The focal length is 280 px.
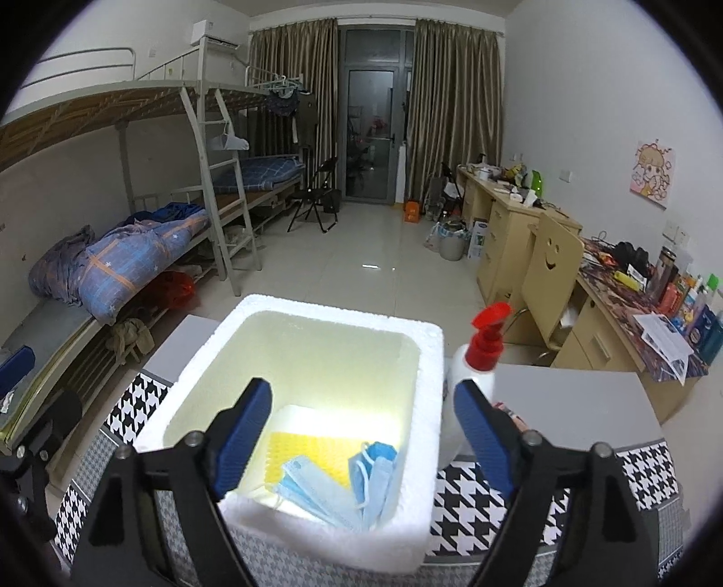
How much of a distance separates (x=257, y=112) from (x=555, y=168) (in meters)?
3.55

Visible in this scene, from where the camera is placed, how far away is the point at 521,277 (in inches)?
47.98

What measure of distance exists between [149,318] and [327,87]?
3220 millimetres

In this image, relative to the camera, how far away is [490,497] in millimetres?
227

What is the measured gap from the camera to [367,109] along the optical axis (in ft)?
9.55

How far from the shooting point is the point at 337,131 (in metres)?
3.06

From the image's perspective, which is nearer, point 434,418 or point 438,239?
point 434,418

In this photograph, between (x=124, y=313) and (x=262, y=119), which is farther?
(x=262, y=119)

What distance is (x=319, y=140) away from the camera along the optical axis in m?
3.04

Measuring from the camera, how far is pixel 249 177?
2692 mm

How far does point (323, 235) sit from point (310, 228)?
0.909 feet

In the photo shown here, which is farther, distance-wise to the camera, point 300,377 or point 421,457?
point 300,377

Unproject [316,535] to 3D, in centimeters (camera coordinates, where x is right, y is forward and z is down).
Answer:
(-2.0, 9.2, 10.2)

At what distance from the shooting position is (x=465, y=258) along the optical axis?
2384 millimetres

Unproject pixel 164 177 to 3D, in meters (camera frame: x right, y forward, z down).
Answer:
(-1.903, 1.958, -1.258)

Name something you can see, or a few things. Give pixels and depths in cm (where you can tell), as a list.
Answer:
- masks (326, 488)
- foam box (420, 510): 10.3 cm

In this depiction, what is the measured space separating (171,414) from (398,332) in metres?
0.17

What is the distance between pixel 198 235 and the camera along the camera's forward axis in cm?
153.1
